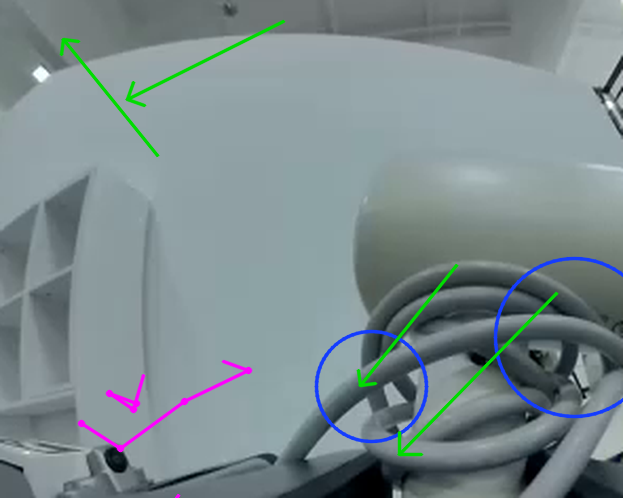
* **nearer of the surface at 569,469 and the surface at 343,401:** the surface at 569,469
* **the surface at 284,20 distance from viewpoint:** 3.757 m
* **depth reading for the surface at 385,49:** 1.193 m
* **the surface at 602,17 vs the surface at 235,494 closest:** the surface at 235,494
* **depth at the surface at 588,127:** 0.795 m
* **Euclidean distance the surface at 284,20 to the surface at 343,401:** 4.635 m
